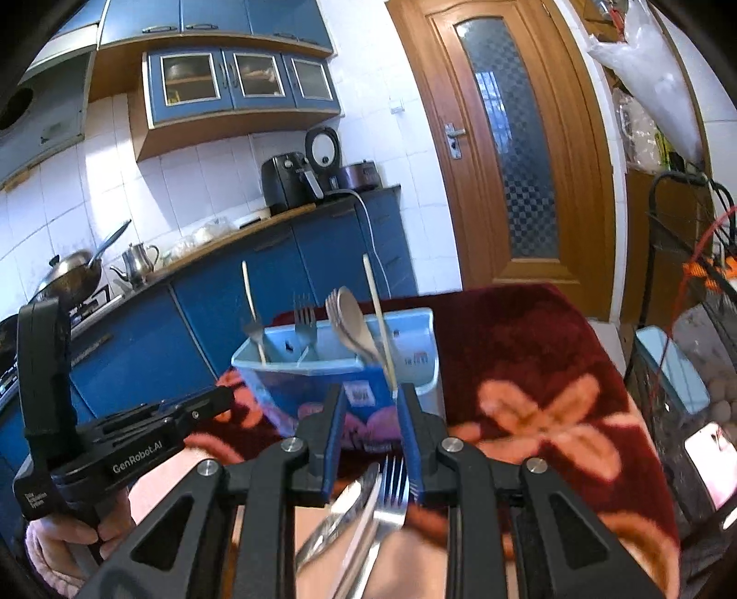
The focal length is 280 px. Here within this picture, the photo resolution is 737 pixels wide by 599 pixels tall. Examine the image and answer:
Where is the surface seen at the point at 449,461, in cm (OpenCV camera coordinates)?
(2.4, 4.2, 7.4)

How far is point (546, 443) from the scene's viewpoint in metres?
0.19

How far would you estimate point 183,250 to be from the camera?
0.87 metres

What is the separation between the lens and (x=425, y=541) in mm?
156

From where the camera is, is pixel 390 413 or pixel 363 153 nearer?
pixel 390 413

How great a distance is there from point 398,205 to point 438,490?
1.58m

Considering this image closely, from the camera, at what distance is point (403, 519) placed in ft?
0.58

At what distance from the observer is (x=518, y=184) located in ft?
3.56

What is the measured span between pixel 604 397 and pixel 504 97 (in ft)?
4.37

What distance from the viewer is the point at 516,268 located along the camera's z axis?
129.2 centimetres

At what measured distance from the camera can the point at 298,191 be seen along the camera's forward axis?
3.727 feet

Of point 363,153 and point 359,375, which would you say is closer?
point 359,375

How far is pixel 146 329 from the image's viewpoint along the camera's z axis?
556 mm

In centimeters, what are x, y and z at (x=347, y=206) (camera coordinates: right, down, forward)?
(-9.4, -48.6, 114.4)

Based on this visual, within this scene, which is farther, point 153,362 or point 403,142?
point 403,142

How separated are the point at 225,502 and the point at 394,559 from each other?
0.16 meters

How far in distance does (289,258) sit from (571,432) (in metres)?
0.93
